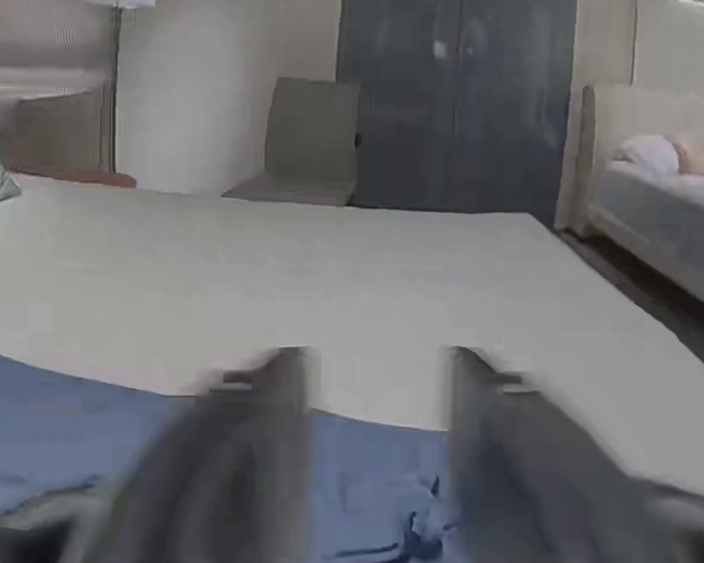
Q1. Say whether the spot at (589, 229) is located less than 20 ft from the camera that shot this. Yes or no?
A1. yes

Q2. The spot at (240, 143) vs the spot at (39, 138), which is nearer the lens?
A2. the spot at (39, 138)

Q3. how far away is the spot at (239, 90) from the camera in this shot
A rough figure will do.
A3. 9 ft

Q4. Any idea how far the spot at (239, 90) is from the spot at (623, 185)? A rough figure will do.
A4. 7 ft

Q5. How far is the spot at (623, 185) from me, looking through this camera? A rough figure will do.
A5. 8 ft

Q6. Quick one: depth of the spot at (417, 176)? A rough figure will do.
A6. 10 ft

